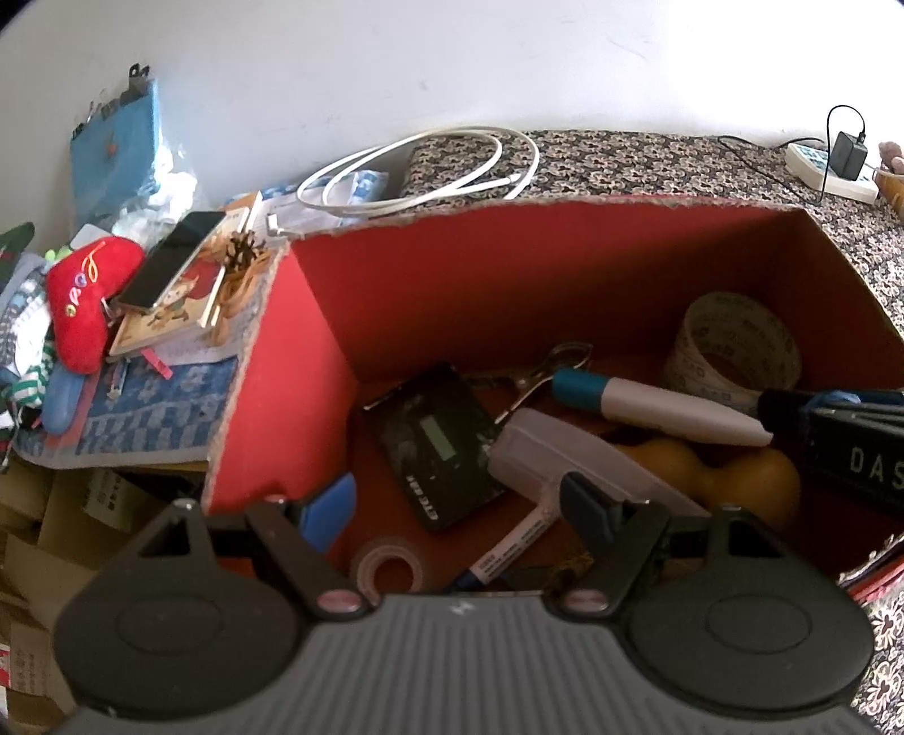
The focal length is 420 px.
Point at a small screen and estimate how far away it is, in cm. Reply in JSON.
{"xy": [438, 439], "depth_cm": 23.2}
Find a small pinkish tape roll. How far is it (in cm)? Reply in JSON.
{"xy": [386, 566], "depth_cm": 20.8}
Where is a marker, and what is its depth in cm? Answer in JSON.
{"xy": [508, 551], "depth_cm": 20.2}
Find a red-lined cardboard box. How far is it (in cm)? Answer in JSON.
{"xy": [469, 293], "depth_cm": 22.1}
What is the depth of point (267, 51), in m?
0.396
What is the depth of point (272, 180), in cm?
55.6
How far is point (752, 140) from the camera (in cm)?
48.2
